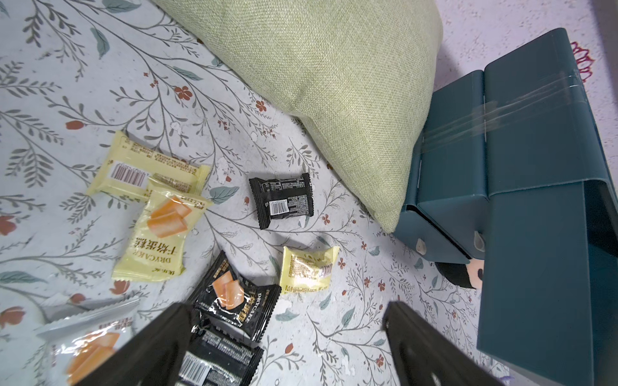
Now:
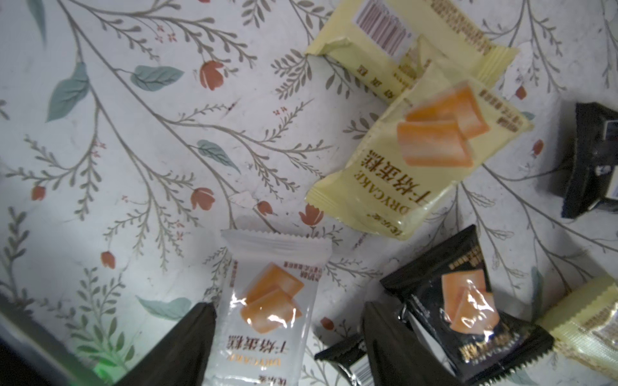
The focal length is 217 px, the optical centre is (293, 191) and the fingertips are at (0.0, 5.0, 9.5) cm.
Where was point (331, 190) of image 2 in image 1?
[127, 265]
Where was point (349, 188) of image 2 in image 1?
[135, 260]
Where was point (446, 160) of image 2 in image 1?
[176, 230]
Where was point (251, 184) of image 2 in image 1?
[61, 286]
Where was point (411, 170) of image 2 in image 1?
[162, 240]
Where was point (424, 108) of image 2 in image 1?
[158, 210]
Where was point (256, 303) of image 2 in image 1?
[81, 367]
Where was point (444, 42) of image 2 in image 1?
[169, 173]
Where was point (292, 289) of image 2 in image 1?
[111, 341]
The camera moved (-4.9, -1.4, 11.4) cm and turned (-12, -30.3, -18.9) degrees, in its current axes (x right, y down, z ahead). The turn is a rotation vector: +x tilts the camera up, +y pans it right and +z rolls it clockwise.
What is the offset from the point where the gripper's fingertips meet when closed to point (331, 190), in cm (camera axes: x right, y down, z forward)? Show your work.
Match in image 1: (127, 265)
Lens distortion: small
Without the rotation = (127, 265) rotated by (12, 30.3, 18.9) degrees = (262, 179)
Shift in x = 262 − 331 = -69 px
Pixels from centre = 262 − 293 = -31 px
Depth = (focal length × move right − pixels from centre × move ahead) ÷ shift = (217 × (-4.9) − (-31) × 11.4) ÷ (-69) = (-1063.3 − (-353.4)) ÷ (-69) = -709.9 ÷ (-69) = 10.3 cm
Right of the camera = (x − centre x) × depth ÷ focal length = (331 − 293) × 10.3 ÷ 217 = 1.8 cm
Down from the camera = (y − centre y) × depth ÷ focal length = (190 − 191) × 10.3 ÷ 217 = 0.0 cm
Offset = (right, down, depth) − fingertips = (1.8, 0.0, 10.3) − (0.0, 5.0, 9.5) = (1.8, -5.0, 0.8) cm
Is that point where the fingertips would close? no
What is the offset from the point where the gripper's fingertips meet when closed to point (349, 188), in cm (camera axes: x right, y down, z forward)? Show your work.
Match in image 1: (135, 260)
Lens distortion: small
Without the rotation = (135, 260) rotated by (12, 30.3, 18.9) degrees = (268, 178)
Shift in x = 268 − 349 = -81 px
Pixels from centre = 268 − 293 = -25 px
Depth = (focal length × move right − pixels from centre × move ahead) ÷ shift = (217 × (-4.9) − (-25) × 11.4) ÷ (-81) = (-1063.3 − (-285)) ÷ (-81) = -778.3 ÷ (-81) = 9.6 cm
Right of the camera = (x − centre x) × depth ÷ focal length = (349 − 293) × 9.6 ÷ 217 = 2.5 cm
Down from the camera = (y − centre y) × depth ÷ focal length = (188 − 191) × 9.6 ÷ 217 = -0.1 cm
Offset = (right, down, depth) − fingertips = (2.5, -0.1, 9.6) − (0.0, 5.0, 9.5) = (2.5, -5.1, 0.1) cm
Is that point where the fingertips would close? no
